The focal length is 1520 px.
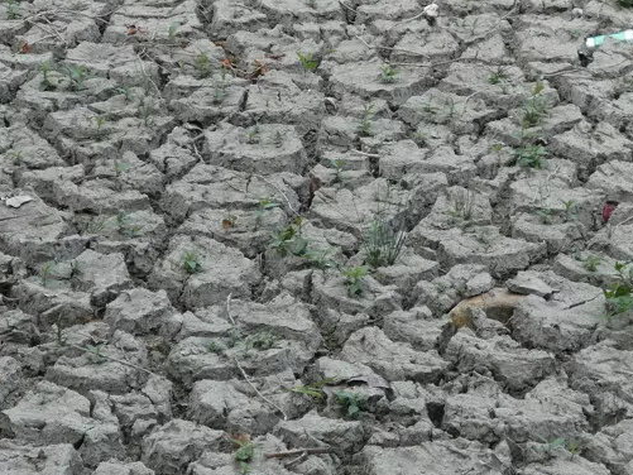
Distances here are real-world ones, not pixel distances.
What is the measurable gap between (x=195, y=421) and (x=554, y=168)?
116 cm

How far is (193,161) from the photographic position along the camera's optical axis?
11.9ft

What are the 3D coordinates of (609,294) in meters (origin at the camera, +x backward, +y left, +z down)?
(-3.21, -0.62, 0.12)

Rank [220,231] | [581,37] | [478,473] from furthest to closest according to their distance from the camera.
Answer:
[581,37], [220,231], [478,473]

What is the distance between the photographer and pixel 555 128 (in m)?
3.74

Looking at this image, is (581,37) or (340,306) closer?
(340,306)

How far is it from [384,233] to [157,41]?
101 centimetres

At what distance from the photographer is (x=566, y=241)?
3.39 m

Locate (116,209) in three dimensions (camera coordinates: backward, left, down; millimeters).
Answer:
(-3458, 453, -65)

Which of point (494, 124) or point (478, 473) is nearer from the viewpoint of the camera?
point (478, 473)

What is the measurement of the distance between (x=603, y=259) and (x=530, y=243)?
6.6 inches

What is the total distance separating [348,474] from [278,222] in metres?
0.77

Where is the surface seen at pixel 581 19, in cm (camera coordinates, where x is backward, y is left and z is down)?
(-416, -73, -60)

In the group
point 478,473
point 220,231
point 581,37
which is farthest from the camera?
point 581,37

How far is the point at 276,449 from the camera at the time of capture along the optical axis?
9.48 feet

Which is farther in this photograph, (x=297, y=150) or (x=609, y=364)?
(x=297, y=150)

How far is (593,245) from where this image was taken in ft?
11.1

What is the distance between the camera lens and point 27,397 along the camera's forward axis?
9.78ft

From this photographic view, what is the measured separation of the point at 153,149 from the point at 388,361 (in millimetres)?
907

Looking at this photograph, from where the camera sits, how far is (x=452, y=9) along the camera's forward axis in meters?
4.19

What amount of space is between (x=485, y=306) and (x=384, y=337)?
23 cm

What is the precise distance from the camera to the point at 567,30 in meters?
4.10

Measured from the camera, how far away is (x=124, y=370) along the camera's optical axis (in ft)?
9.96
